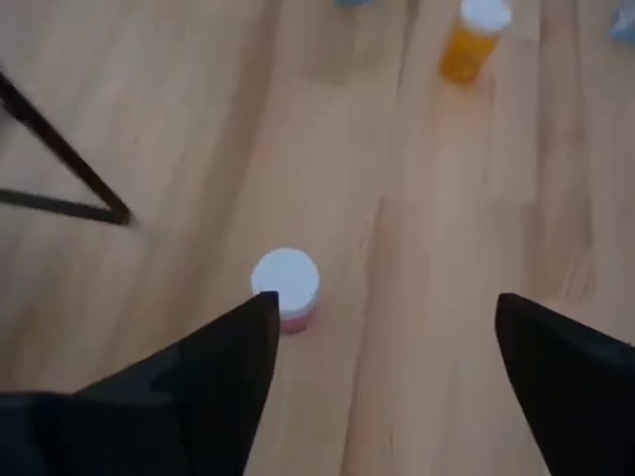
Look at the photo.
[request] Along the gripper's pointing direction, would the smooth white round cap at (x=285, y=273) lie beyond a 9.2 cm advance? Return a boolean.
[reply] True
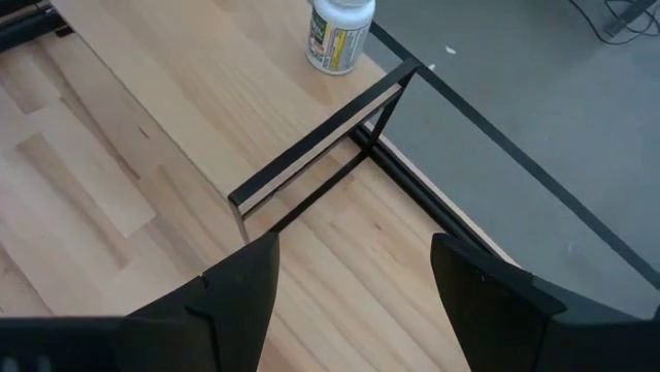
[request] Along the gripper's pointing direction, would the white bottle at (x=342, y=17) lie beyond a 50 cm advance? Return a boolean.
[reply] False
